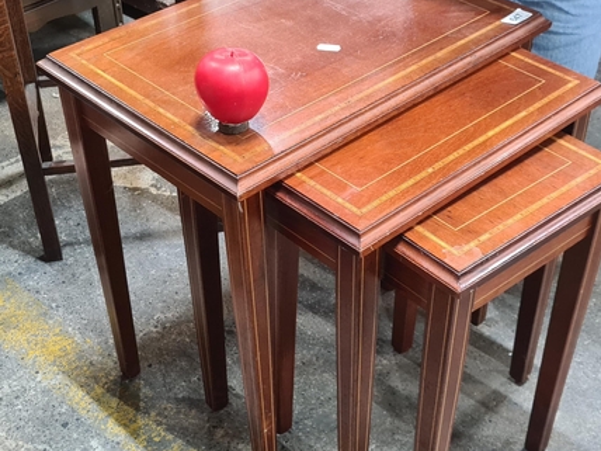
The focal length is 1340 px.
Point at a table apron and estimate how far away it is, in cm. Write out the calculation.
Location: (155, 159)
Edges: (76, 103), (222, 204)
Apparent size = √((222 − 76)² + (204 − 103)²) = 178 px
Actual size ≈ 21.0 cm
Distance from the camera = focal length × actual size / apparent size = 1340 × 21.0 / 178 = 158.1 cm
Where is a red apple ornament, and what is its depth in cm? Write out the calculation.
Location: (232, 86)
Edges: (225, 48), (239, 132)
Apparent size = √((239 − 225)² + (132 − 48)²) = 85 px
Actual size ≈ 9.3 cm
Distance from the camera = focal length × actual size / apparent size = 1340 × 9.3 / 85 = 146.6 cm
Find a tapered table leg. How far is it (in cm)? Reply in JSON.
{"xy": [252, 329], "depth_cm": 159.1}
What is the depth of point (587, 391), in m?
1.998
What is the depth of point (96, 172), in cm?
172.4
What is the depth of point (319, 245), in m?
1.501
